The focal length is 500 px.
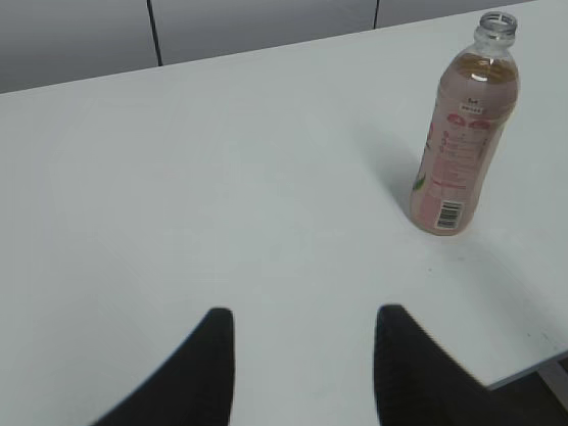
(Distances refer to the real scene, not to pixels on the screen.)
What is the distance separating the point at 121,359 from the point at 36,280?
11.4 cm

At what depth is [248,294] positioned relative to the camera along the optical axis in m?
0.43

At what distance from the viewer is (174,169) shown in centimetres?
54.0

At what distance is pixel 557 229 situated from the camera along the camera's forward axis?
48.6 centimetres

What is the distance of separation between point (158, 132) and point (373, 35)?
38.2 cm

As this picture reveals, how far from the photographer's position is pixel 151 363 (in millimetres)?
384

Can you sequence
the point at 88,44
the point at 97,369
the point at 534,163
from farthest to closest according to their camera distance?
the point at 88,44 > the point at 534,163 > the point at 97,369

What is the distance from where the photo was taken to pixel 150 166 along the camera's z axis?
0.54 m

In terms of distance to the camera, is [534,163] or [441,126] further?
[534,163]

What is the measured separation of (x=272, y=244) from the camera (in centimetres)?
46.7

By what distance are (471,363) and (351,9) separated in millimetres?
636

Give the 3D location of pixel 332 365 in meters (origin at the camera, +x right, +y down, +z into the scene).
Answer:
(0.037, 0.115, 0.384)

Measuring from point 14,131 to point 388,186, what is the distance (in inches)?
16.79

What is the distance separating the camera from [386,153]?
1.852 ft

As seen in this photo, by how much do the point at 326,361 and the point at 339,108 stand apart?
1.127 feet

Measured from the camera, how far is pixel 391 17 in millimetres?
871

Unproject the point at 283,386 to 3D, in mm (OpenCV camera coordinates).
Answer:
(0, 126, 372)

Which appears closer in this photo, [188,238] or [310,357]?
[310,357]

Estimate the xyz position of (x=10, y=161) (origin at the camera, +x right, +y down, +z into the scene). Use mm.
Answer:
(-291, -55, 544)

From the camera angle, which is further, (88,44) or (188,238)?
(88,44)

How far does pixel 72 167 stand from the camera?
0.54 m

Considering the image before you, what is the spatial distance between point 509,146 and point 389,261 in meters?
0.23

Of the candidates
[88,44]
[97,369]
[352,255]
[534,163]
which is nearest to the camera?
[97,369]
